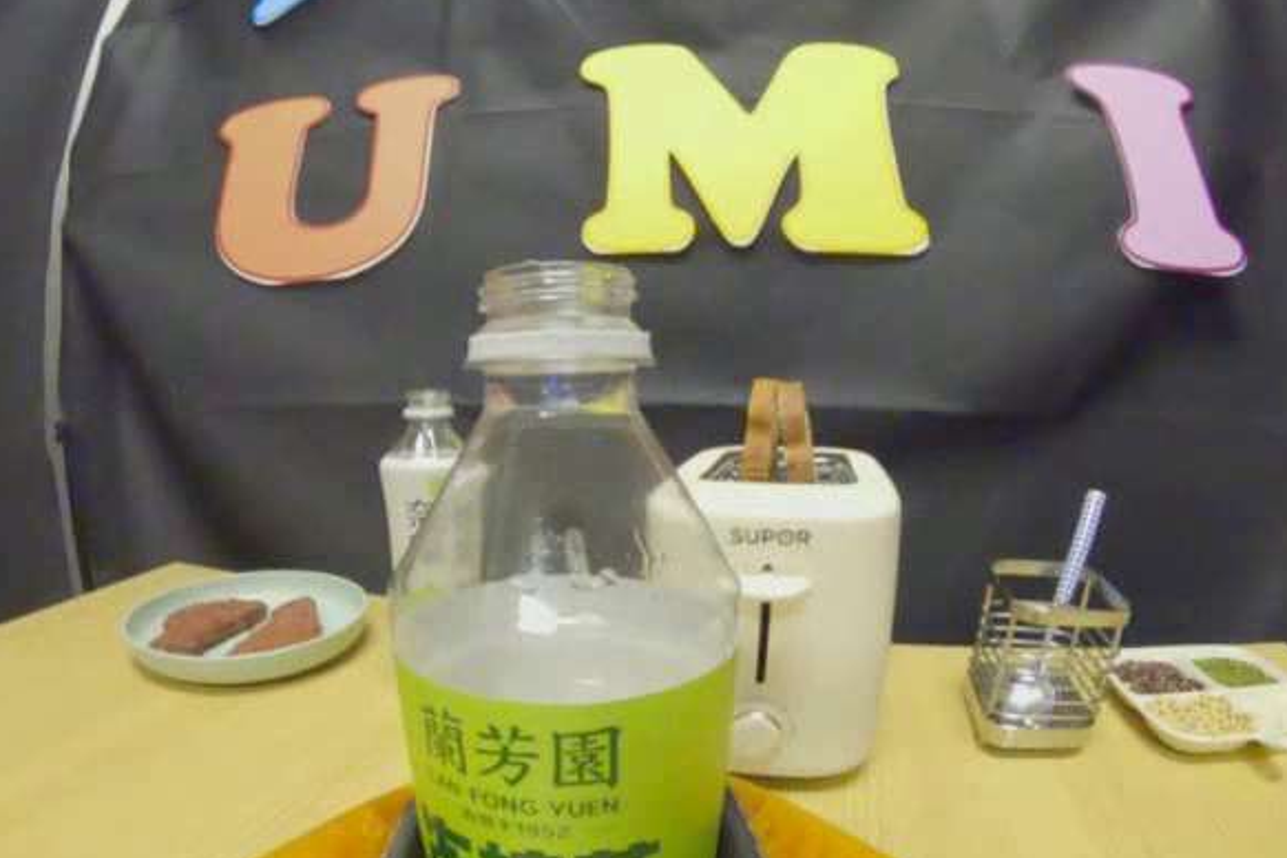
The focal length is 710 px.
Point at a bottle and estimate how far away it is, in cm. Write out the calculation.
Location: (562, 595)
Endpoints: (399, 671), (733, 671)
Apparent size = 733 - 399 = 334 px
True size: about 5.8 cm
Depth = focal length * true size / apparent size = 710 * 5.8 / 334 = 12.3 cm
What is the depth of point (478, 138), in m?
0.624
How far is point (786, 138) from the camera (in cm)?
55.9
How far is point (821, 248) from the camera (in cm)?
57.4
